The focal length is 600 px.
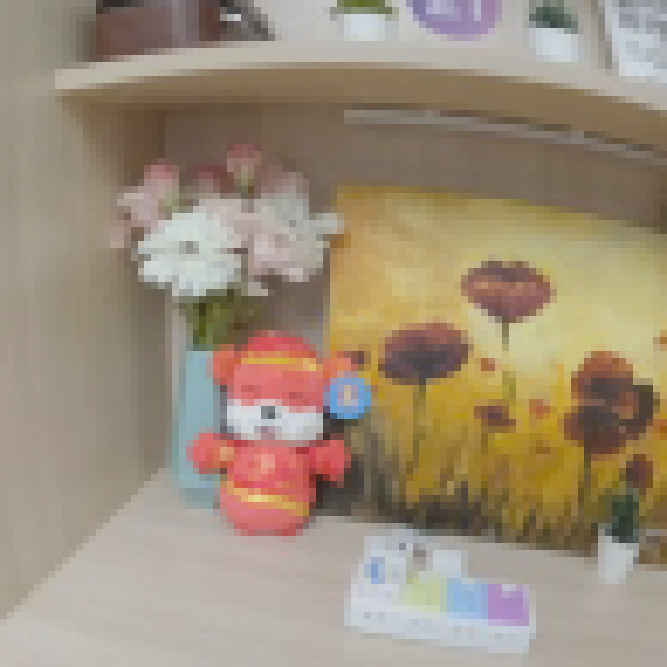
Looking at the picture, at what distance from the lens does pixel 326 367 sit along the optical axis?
2.322 ft

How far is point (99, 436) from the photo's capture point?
0.670 metres

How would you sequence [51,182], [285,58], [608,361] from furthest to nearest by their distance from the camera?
[608,361], [51,182], [285,58]

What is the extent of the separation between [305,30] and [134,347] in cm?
48.0

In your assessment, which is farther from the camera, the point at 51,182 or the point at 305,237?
the point at 305,237

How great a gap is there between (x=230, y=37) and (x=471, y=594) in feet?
1.973

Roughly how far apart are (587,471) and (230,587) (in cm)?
44.5

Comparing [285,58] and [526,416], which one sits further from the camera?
[526,416]

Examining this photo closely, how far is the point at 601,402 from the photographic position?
0.673 meters

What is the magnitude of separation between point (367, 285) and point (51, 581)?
0.497 meters

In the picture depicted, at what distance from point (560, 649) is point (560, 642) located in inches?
0.49

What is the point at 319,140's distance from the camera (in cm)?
76.2

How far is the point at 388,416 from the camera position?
2.364ft

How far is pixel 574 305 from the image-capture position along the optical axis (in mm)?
678

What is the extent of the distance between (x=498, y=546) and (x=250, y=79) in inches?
23.42

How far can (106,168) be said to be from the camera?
2.145 feet

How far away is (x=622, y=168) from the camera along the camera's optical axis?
0.693 meters

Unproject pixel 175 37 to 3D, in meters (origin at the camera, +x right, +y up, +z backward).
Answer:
(-0.131, 0.293, -0.517)

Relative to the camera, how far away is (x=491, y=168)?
0.727 meters

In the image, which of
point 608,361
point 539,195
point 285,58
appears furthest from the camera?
point 539,195

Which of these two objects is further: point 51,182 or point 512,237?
point 512,237

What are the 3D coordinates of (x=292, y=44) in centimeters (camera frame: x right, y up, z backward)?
(-2.2, 26.3, -49.6)

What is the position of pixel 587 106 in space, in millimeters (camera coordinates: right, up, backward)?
(256, 232, -516)
